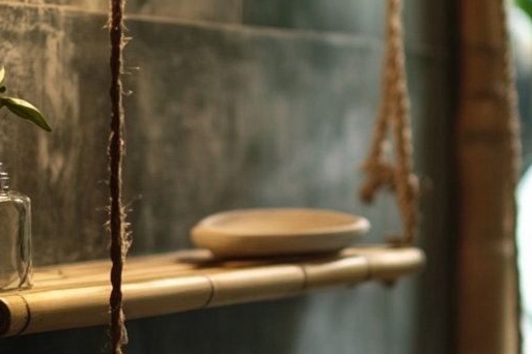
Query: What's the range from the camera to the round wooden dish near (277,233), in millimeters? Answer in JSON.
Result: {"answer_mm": 2036}
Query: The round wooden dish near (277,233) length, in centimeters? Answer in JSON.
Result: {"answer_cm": 15.7}
